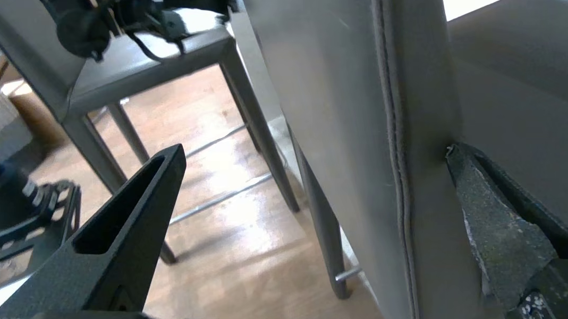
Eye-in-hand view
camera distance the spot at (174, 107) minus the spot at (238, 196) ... 0.702 m
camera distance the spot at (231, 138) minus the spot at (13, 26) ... 0.797 m
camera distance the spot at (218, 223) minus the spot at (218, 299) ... 0.210 m
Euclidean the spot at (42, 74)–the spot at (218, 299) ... 0.652 m
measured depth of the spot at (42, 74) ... 0.687 m
